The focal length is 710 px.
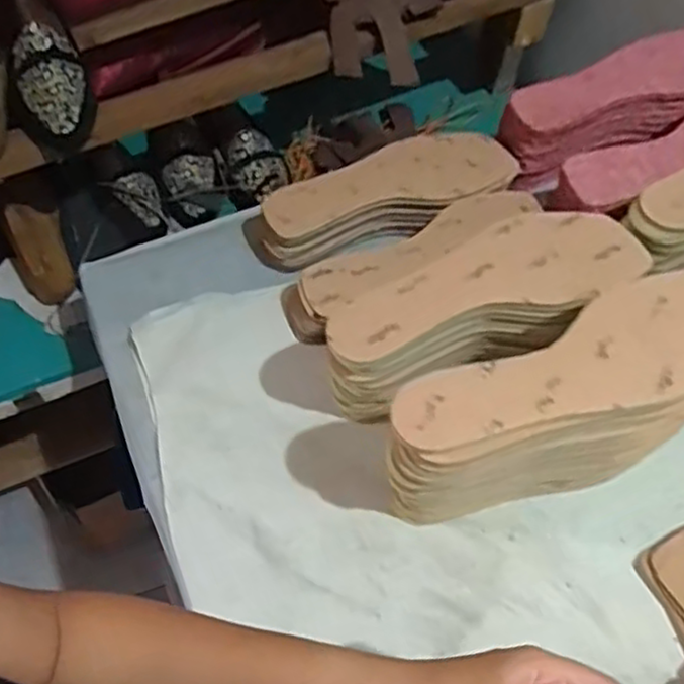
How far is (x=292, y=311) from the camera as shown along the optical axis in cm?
69.8

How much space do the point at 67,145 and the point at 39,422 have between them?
0.61m

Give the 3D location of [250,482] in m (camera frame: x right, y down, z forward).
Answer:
(-0.079, 0.121, 0.596)

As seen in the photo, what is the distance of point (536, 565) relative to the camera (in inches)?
22.58

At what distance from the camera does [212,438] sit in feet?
2.03

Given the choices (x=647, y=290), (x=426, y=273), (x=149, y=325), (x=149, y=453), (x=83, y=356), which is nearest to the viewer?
(x=647, y=290)

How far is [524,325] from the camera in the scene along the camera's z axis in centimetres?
56.8

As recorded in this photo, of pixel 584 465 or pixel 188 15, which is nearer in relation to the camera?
pixel 584 465

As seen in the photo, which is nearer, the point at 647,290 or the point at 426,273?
the point at 647,290

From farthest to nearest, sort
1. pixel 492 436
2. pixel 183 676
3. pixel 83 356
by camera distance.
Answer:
1. pixel 83 356
2. pixel 492 436
3. pixel 183 676

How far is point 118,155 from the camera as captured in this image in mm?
934

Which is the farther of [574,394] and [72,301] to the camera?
[72,301]

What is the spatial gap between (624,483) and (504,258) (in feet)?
0.74

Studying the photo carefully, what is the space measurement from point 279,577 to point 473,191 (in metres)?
0.41

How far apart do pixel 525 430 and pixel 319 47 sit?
0.56 metres

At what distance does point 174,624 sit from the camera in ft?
1.14

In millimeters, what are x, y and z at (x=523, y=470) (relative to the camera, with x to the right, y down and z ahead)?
(127, 93, 514)

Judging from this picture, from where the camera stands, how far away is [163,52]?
3.282ft

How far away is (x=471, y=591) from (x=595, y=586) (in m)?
0.10

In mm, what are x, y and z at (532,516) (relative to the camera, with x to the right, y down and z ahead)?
(158, 149, 602)

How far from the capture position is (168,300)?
70.5cm

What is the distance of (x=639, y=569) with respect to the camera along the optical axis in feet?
1.89

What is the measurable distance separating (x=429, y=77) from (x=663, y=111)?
0.46 meters
